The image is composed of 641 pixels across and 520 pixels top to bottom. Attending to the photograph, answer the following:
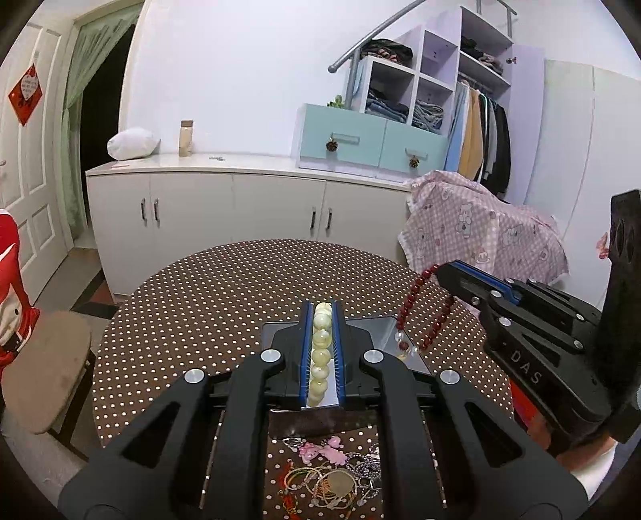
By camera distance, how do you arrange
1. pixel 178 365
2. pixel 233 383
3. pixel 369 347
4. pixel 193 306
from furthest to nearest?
pixel 193 306
pixel 178 365
pixel 369 347
pixel 233 383

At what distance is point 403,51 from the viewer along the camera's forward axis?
853 mm

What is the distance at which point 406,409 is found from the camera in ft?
0.170

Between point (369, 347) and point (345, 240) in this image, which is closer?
point (369, 347)

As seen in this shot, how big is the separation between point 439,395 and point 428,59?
1.604m

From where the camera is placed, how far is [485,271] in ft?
2.281

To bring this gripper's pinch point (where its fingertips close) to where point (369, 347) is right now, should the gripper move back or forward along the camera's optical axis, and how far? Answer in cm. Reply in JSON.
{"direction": "back", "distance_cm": 4.5}

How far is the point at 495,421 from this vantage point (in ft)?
0.136

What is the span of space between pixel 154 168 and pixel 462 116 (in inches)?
56.48

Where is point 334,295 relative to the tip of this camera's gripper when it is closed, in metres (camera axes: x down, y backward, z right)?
(0.038, -0.249, 0.019)

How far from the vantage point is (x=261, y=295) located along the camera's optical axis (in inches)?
13.80

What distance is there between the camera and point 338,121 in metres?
0.949

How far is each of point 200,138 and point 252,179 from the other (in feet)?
1.966

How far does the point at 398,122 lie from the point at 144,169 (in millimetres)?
1131

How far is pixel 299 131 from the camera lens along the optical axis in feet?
3.455

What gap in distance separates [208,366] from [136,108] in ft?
5.134

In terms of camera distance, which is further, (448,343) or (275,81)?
(275,81)

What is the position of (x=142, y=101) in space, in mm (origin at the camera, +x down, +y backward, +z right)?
(-862, -971, -1053)

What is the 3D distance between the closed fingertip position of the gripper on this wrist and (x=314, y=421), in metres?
0.101

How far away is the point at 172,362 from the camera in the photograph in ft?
0.694

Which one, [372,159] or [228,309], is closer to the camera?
[228,309]

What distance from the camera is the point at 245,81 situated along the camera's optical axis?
1.071m

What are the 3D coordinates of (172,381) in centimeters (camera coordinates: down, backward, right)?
(13.6, -19.0, -15.3)

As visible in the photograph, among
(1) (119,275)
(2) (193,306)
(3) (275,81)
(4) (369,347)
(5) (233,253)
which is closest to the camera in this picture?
(4) (369,347)

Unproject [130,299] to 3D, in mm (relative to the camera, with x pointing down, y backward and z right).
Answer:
(74, -271, -276)

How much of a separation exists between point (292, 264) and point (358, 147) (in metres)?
0.779

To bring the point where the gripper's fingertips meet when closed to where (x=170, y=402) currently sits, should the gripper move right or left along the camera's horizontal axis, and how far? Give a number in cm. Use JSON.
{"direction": "left", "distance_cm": 4.2}
